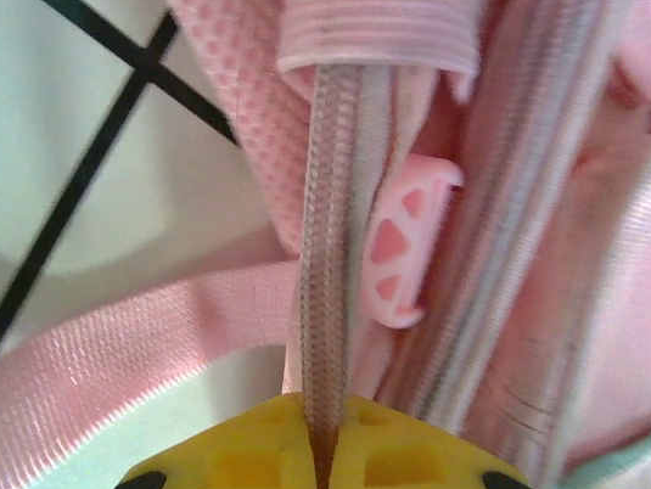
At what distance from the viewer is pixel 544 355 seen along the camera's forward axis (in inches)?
5.06

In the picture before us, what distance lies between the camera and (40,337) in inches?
3.32

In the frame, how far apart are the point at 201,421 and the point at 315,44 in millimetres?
96

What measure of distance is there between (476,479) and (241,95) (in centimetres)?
7.0

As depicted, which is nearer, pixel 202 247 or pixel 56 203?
pixel 56 203

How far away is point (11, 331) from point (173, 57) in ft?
0.186

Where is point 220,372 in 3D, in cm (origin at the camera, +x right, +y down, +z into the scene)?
(-2.7, 3.2, 12.1)

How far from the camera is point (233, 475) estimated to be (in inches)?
2.83

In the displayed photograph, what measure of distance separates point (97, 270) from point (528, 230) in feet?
0.285

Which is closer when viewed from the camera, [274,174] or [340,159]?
[340,159]

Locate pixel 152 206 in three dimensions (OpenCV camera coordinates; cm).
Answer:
(-3.4, -0.8, 9.3)

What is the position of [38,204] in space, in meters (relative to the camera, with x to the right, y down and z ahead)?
(-0.048, -0.007, 0.078)

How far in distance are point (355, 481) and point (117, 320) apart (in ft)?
0.187

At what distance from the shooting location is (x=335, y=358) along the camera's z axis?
80 mm

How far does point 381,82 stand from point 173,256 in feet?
0.183

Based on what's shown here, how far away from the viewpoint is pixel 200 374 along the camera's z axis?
0.378ft

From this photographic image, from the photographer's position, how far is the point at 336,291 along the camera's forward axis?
0.077m

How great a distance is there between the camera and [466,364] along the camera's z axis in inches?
4.37

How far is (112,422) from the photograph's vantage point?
0.334 ft

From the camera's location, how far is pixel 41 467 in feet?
0.269
